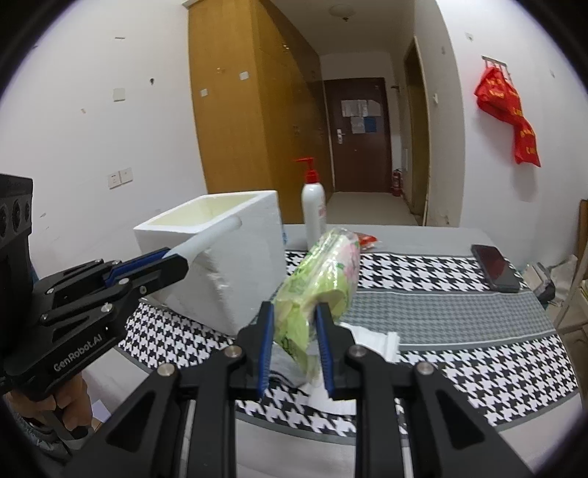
Operator: Camera distance of the green tissue pack near <320, 287>? Round it. Use a full sentence.
Robot: From the lens, the green tissue pack near <320, 287> is about 0.12 meters away.
Operator: Camera distance of the spot at pixel <451, 165>? Round it. Use a full sentence.
Robot: From the lens, the spot at pixel <451, 165> is about 1.18 meters away.
Operator: Camera distance of the red snack packet near <368, 241>? Round it. Use a full sentence.
Robot: From the lens, the red snack packet near <368, 241> is about 0.46 meters away.
Operator: Camera distance of the spot at pixel <251, 228>? Round it. Use a full sentence.
Robot: From the lens, the spot at pixel <251, 228> is about 0.30 meters away.
Operator: Camera distance of the spot at pixel <257, 136>? Round it. Use a full sentence.
Robot: From the lens, the spot at pixel <257, 136> is about 1.38 meters away.
Operator: Camera distance of the spot at pixel <349, 273>? Round it. Use a full sentence.
Robot: From the lens, the spot at pixel <349, 273> is about 0.13 meters away.
Operator: Does the spot at pixel <393, 212> or the spot at pixel <487, 225> sit farther from the camera? Use a full sentence.
Robot: Measured from the camera, the farther of the spot at pixel <393, 212> and the spot at pixel <487, 225> is the spot at pixel <393, 212>.
Operator: how far apart the spot at pixel <251, 228> and the red snack packet near <368, 241>
Round it. Use a full sentence.
Robot: The estimated distance from the red snack packet near <368, 241> to the spot at pixel <251, 228> is 0.27 meters.
